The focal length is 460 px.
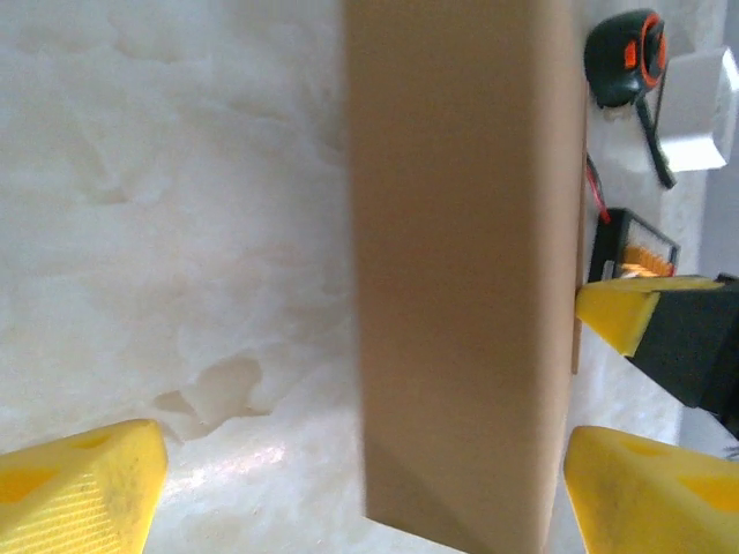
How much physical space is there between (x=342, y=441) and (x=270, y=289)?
81 mm

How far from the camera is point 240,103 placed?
0.521ft

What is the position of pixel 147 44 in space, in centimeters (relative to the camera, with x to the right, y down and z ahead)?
(-6.6, -7.3, 13.8)

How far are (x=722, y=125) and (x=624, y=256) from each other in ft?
0.637

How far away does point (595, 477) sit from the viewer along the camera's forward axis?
83mm

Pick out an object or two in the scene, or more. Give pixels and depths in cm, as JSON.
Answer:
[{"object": "black-and-orange tape measure", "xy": [624, 53], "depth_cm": 28.8}]

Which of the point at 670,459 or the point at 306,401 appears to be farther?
the point at 306,401

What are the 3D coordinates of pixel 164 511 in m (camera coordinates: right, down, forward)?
(-0.069, 0.081, 0.157)

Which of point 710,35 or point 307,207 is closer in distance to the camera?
point 307,207

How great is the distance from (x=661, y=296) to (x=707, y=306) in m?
0.018

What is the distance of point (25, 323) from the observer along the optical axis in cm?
12.6

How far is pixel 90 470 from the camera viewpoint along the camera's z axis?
70 millimetres

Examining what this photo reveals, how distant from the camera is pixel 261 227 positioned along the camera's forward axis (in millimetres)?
169

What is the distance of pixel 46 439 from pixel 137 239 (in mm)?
64

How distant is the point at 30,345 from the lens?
0.127 metres

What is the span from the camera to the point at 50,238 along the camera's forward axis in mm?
128

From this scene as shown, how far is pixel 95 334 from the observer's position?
13.7 centimetres
